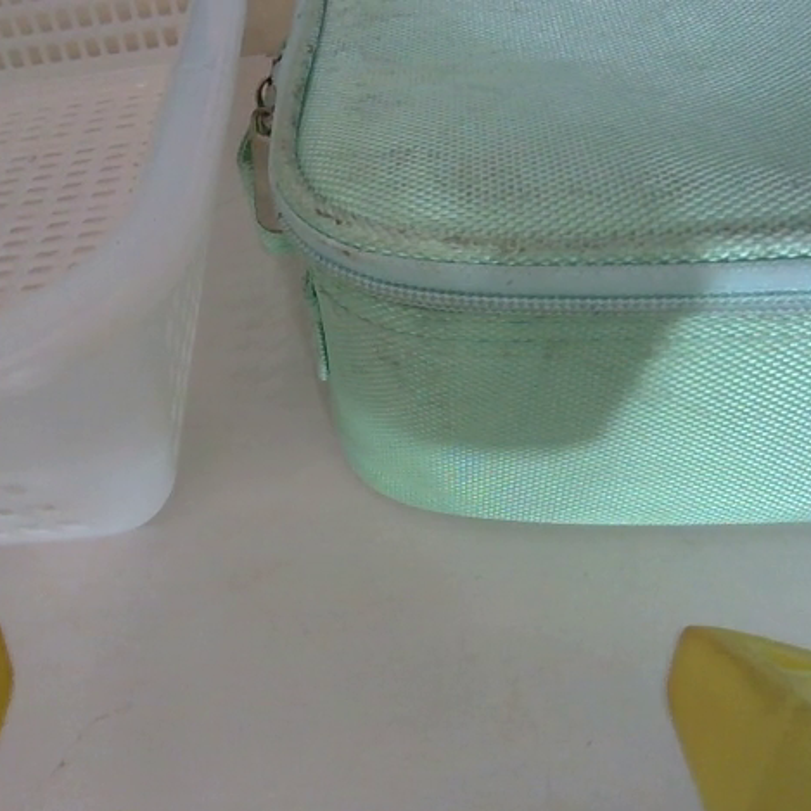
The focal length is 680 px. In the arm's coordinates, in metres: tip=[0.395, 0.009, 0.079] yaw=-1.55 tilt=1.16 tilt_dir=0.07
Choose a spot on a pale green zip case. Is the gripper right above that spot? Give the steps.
Pale green zip case: at (588, 225)
Going straight down, the gripper lands at: (371, 770)
Gap right in the image ≈ 0.043 m
Gap up in the image ≈ 0.060 m
Image right, in the arm's axes = (cos(yaw), sin(yaw)) = (cos(-1.55), sin(-1.55)) = (0.021, -1.000)
Image up, in the arm's axes = (-sin(yaw), cos(yaw)) = (1.000, 0.021)
Move = gap right · image right + gap up · image up = 0.043 · (0.021, -1.000) + 0.060 · (1.000, 0.021) = (0.061, -0.042) m
Target = tip + move = (0.395, 0.009) + (0.061, -0.042) = (0.456, -0.033) m
Length of the move = √(0.061² + (-0.042)²) = 0.074 m
Lined up (within 0.02 m)? 0.074 ≥ 0.02, so no
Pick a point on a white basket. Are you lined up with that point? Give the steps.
White basket: at (0, 163)
Going straight down, the gripper lands at: (371, 770)
Gap right in the image ≈ -0.166 m
Gap up in the image ≈ 0.255 m
Image right, in the arm's axes = (cos(yaw), sin(yaw)) = (cos(-1.55), sin(-1.55)) = (0.021, -1.000)
Image up, in the arm's axes = (-sin(yaw), cos(yaw)) = (1.000, 0.021)
Move = gap right · image right + gap up · image up = -0.166 · (0.021, -1.000) + 0.255 · (1.000, 0.021) = (0.252, 0.171) m
Target = tip + move = (0.395, 0.009) + (0.252, 0.171) = (0.647, 0.180) m
Length of the move = √(0.252² + 0.171²) = 0.305 m
Lined up (within 0.02 m)? 0.305 ≥ 0.02, so no
